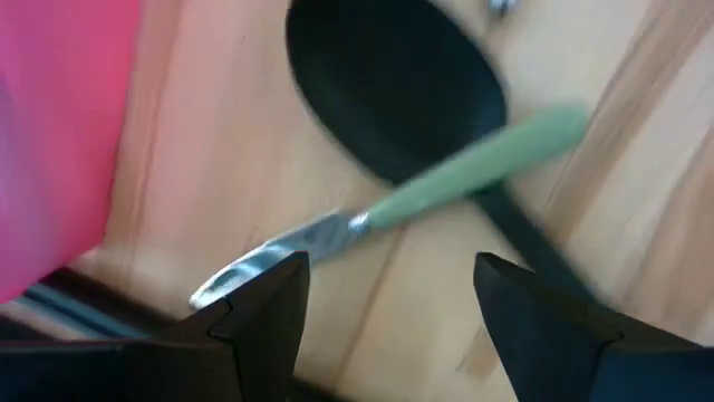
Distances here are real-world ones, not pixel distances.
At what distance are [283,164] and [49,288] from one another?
15.6 centimetres

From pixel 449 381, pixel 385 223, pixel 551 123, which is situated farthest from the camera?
pixel 449 381

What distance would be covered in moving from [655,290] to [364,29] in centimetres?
17.7

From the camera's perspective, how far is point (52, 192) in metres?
0.179

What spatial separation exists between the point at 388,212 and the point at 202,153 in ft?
0.340

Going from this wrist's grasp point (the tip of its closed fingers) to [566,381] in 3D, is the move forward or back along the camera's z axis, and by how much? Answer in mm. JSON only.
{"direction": "back", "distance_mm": 42}

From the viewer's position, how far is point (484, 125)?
0.515 feet

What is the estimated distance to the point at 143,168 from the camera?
0.197 m

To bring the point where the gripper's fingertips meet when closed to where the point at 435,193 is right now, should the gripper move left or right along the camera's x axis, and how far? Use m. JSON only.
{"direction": "right", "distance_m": 0.023}

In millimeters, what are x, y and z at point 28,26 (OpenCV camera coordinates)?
(-135, -73, 146)

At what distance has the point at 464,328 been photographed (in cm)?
18.5

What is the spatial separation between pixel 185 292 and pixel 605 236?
222mm

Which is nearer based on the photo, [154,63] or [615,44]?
[615,44]

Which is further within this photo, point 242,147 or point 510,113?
point 242,147

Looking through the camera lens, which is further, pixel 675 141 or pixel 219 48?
pixel 219 48

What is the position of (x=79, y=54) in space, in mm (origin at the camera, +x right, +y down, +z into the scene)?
(-132, -71, 168)

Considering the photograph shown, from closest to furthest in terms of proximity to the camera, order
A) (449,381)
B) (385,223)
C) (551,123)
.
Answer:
(551,123) < (385,223) < (449,381)

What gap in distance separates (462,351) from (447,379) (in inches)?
0.74

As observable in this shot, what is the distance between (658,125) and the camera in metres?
0.151

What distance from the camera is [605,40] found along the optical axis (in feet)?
0.484

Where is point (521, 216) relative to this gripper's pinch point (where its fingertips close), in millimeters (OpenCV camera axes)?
(58, -14, 43)

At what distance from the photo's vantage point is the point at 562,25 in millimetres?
149

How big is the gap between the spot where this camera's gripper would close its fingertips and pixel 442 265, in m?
0.077

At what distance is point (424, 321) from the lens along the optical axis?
0.188 m

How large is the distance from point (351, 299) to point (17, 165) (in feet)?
0.547

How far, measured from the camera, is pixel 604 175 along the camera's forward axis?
0.158 meters

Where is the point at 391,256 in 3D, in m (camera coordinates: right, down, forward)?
(0.016, 0.026, 0.183)
